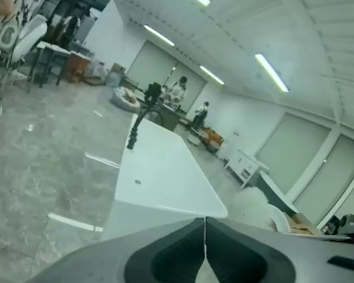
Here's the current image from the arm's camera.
the surface at x=297, y=41/the surface at x=89, y=60 farther from lens ... surface at x=89, y=60
the surface at x=162, y=219/the bathtub at pixel x=154, y=181 farther from lens ... bathtub at pixel x=154, y=181
the surface at x=119, y=33/the surface at x=320, y=220 farther from lens ... surface at x=119, y=33
the surface at x=229, y=192 distance to camera (cm) ... 267
depth at the surface at x=277, y=41 (cm) ... 182
Distance (the bathtub at pixel x=154, y=181, the surface at x=119, y=33) (cm) ... 648
